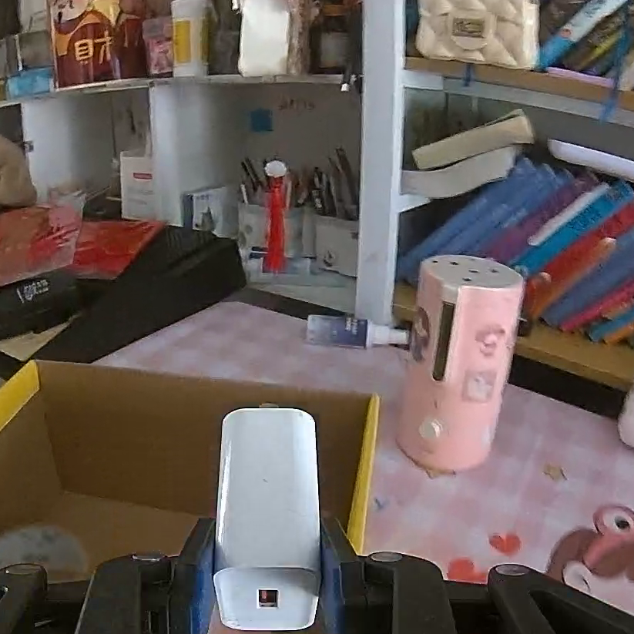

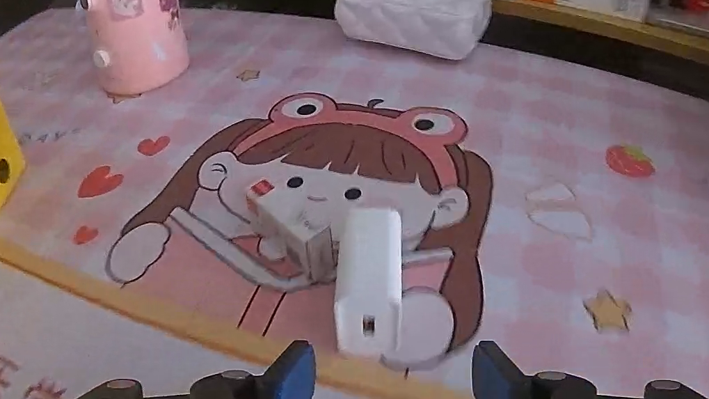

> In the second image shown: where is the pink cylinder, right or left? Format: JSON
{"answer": "left"}
